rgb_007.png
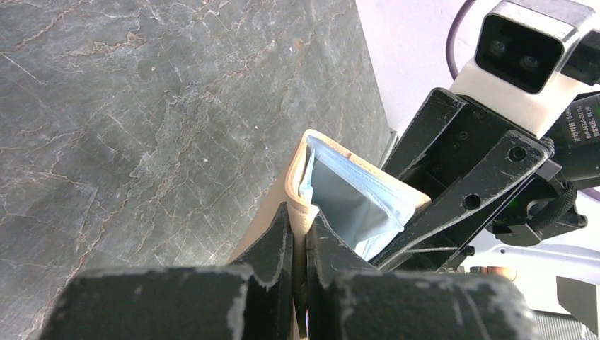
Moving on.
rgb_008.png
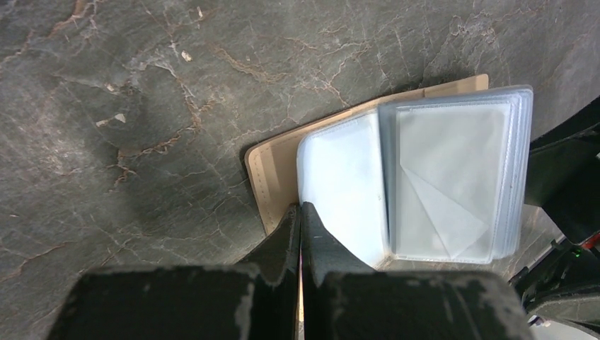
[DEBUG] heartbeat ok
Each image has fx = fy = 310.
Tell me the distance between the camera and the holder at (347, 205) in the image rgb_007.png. Around 0.145 m
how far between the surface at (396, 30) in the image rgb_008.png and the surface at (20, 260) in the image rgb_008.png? Around 0.181 m
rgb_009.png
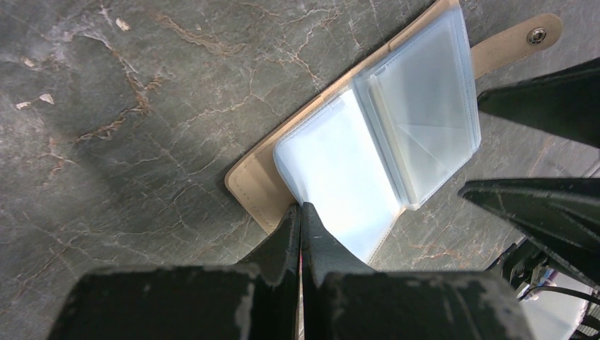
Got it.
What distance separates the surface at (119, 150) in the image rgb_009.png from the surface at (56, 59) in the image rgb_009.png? Around 0.031 m
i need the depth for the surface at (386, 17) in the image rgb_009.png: Around 0.148 m
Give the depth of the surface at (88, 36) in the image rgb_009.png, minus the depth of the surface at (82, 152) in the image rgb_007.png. -0.081 m
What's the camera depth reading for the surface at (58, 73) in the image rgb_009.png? Around 0.090 m
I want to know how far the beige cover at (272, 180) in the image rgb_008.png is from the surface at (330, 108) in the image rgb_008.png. Around 0.044 m
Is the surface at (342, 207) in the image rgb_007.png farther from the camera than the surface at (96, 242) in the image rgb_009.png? Yep
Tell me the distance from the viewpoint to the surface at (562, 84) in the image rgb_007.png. Around 0.160 m
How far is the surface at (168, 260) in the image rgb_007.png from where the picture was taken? Around 0.212 m
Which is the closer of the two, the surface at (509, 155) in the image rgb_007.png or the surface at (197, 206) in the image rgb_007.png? The surface at (509, 155) in the image rgb_007.png
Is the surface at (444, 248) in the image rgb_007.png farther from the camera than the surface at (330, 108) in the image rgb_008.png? Yep
